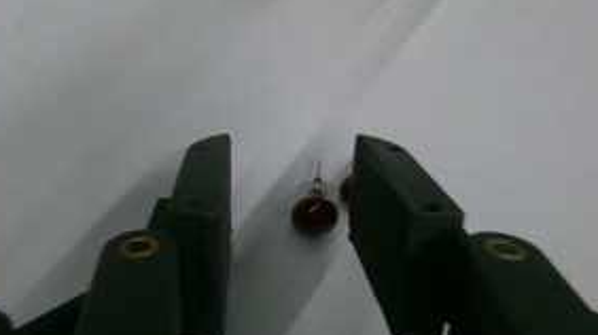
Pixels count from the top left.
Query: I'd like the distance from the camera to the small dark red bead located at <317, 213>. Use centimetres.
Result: ~12.0 centimeters
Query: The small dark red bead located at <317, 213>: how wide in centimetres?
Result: ~1.1 centimeters
